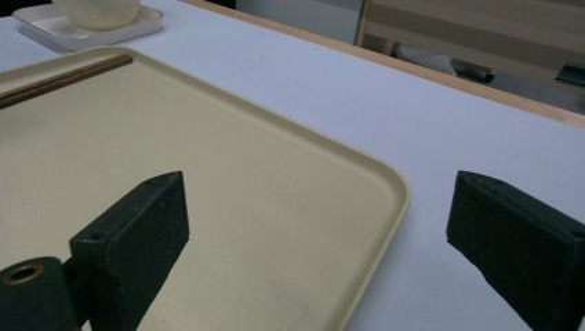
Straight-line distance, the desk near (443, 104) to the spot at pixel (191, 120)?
272 millimetres
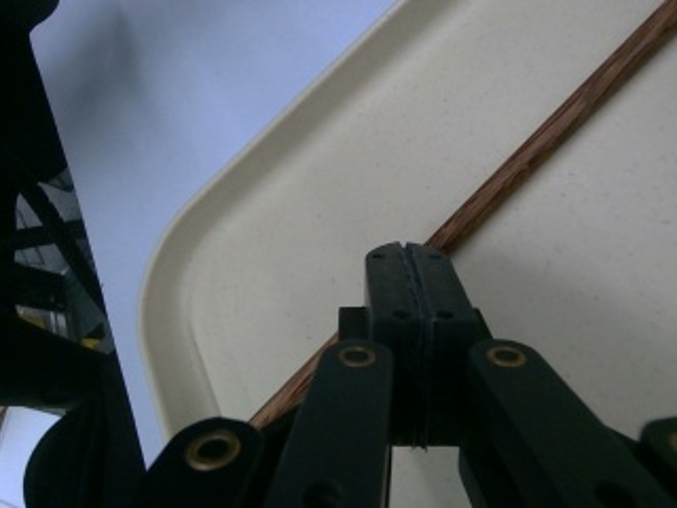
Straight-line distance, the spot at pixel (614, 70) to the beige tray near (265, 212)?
102 millimetres
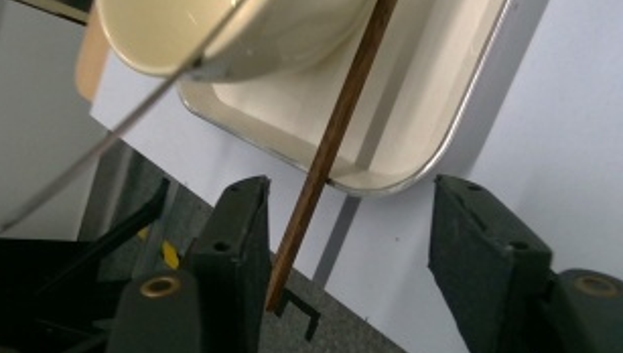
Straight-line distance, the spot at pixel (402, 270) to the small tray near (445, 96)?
63 millimetres
